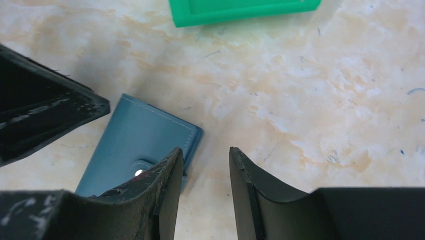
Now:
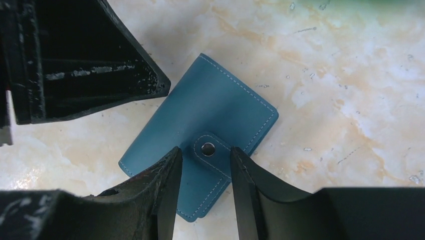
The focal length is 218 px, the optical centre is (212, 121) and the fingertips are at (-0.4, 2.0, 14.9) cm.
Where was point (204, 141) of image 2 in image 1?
[136, 169]
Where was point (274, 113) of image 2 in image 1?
[193, 131]
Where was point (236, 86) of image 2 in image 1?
[158, 116]
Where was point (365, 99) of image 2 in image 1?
[274, 100]
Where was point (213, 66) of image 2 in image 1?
[135, 104]
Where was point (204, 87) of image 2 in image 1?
[130, 122]
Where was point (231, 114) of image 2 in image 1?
[157, 140]
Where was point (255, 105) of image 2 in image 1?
[177, 128]
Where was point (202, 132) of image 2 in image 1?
[134, 161]
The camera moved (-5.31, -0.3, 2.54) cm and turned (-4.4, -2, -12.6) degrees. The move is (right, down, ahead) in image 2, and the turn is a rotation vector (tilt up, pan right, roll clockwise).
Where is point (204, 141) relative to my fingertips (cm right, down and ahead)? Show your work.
Match in image 1: (136, 169)
Lens distortion: small
Without the rotation = (136, 169) rotated by (4.4, 2, 12.6) degrees = (139, 135)
Parallax in x = 139 - 204 = -65 px
Pixels from centre = 139 - 212 = -73 px
Depth = (focal length · move right - pixels from centre · move ahead) / parallax = (218 · (-5.31) - (-73) · 2.54) / (-65) = (-1157.58 - (-185.42)) / (-65) = -972.16 / (-65) = 15.0 cm
Right of the camera = (x - centre x) · depth / focal length = (204 - 212) · 15.0 / 218 = -0.6 cm
Down from the camera = (y - centre y) · depth / focal length = (141 - 121) · 15.0 / 218 = 1.4 cm
From the fingertips = (right, down, depth) - fingertips = (-0.6, 1.4, 15.0) - (-0.4, 2.0, 14.9) = (-0.2, -0.6, 0.1) cm
Would closing now pinch that exact spot? maybe
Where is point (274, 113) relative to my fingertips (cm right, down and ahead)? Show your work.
Match in image 1: (193, 131)
Lens distortion: small
Without the rotation = (193, 131) rotated by (4.4, 2, 12.6) degrees = (201, 111)
Parallax in x = 201 - 274 = -73 px
Pixels from centre = 201 - 212 = -11 px
Depth = (focal length · move right - pixels from centre · move ahead) / parallax = (218 · (-5.31) - (-11) · 2.54) / (-73) = (-1157.58 - (-27.94)) / (-73) = -1129.64 / (-73) = 15.5 cm
Right of the camera = (x - centre x) · depth / focal length = (274 - 212) · 15.5 / 218 = 4.4 cm
Down from the camera = (y - centre y) · depth / focal length = (113 - 121) · 15.5 / 218 = -0.6 cm
From the fingertips = (right, down, depth) - fingertips = (4.4, -0.6, 15.5) - (-0.4, 2.0, 14.9) = (4.8, -2.6, 0.6) cm
Would closing now pinch that exact spot? no
